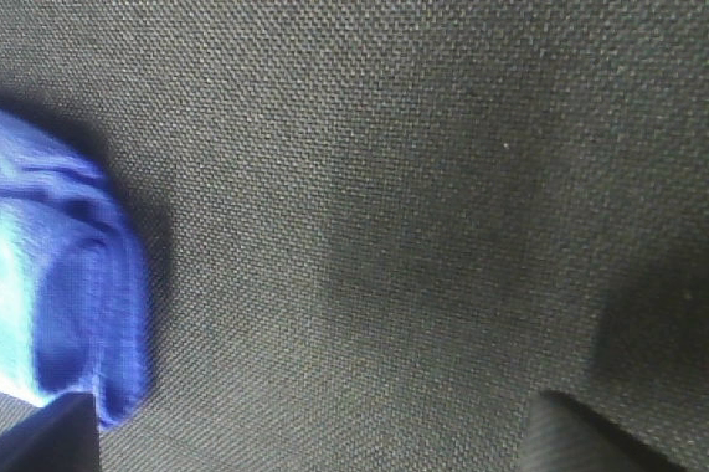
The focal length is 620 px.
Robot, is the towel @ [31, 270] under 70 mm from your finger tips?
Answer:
no
